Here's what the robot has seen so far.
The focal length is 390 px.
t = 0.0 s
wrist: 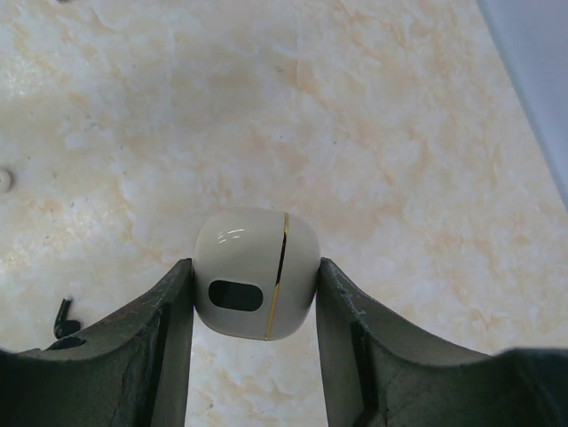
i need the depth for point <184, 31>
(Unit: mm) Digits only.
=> 337
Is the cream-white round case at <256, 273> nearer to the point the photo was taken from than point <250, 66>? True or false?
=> True
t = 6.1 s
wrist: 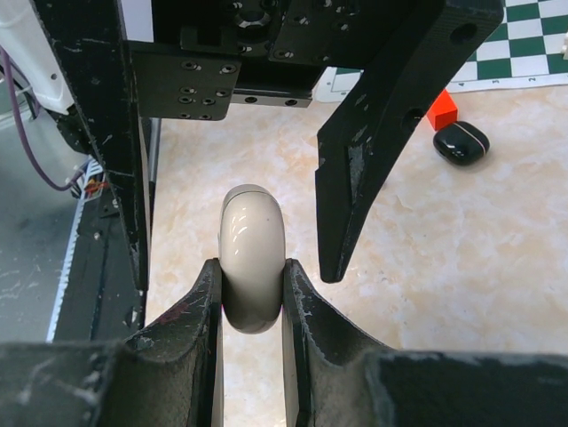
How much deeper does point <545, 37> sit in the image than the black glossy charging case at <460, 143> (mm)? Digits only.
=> 76
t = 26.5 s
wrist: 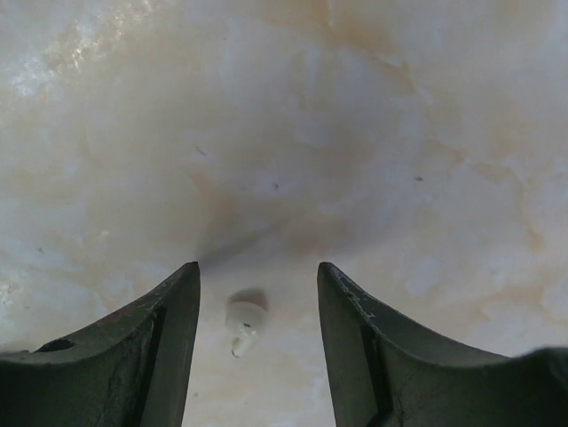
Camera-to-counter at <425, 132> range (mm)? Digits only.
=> 140
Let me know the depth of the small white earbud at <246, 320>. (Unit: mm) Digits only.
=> 168
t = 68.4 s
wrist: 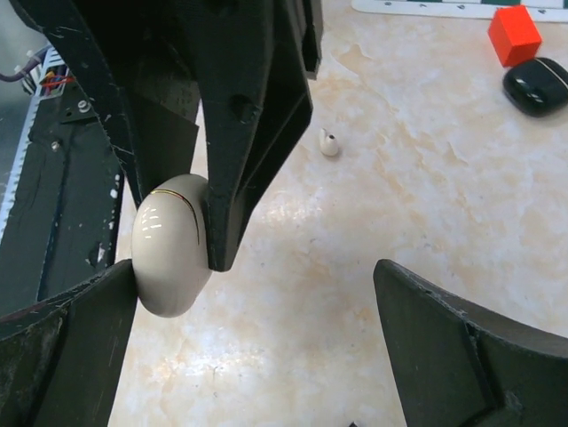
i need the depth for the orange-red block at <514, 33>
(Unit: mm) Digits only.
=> 349
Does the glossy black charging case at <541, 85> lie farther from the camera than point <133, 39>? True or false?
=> True
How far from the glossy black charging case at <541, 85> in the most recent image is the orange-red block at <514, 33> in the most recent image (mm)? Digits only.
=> 61
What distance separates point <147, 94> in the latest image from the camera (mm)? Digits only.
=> 128
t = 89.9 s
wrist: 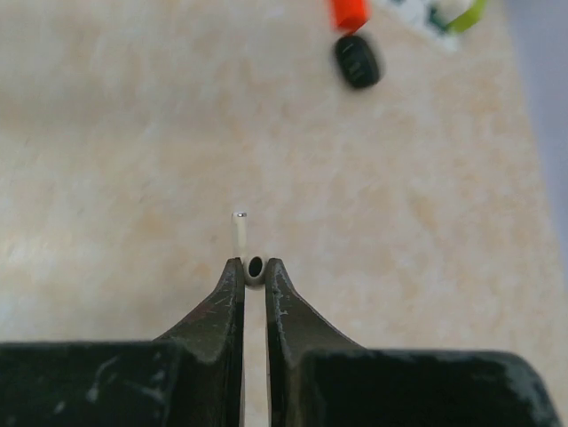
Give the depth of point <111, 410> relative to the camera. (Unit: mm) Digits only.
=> 30
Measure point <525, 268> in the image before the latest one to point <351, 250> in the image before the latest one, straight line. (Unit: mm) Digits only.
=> 125
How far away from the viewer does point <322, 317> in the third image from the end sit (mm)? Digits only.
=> 135
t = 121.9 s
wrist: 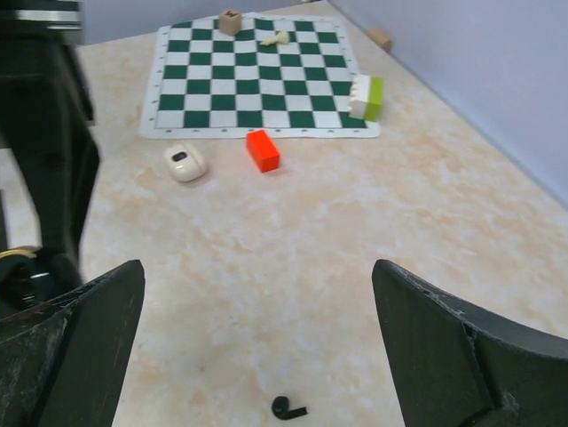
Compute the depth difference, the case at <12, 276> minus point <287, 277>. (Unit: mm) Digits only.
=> -251
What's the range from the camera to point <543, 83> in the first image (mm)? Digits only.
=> 455
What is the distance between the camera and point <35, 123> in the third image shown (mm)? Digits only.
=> 118
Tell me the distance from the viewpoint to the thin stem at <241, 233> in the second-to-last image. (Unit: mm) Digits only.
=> 267
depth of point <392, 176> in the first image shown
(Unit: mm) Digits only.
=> 393
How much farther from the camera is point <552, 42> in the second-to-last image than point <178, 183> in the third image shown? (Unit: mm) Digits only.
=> 405
